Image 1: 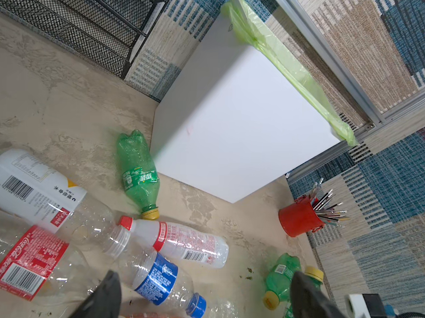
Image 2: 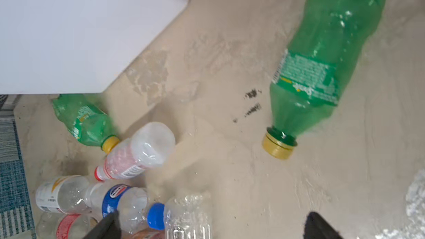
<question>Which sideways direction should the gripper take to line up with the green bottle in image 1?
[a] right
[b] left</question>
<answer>b</answer>
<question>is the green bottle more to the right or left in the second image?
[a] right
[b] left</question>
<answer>a</answer>
